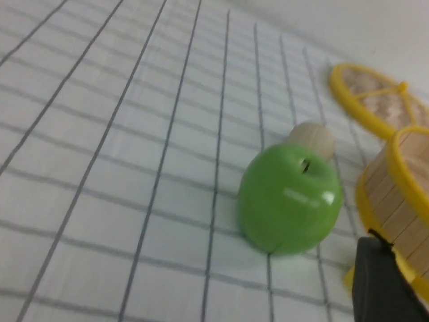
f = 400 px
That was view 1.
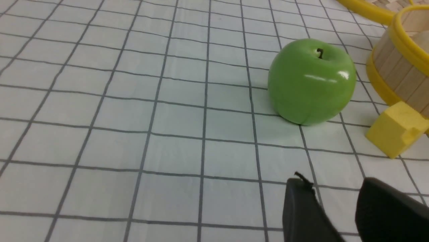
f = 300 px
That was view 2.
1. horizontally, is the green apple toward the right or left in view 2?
right
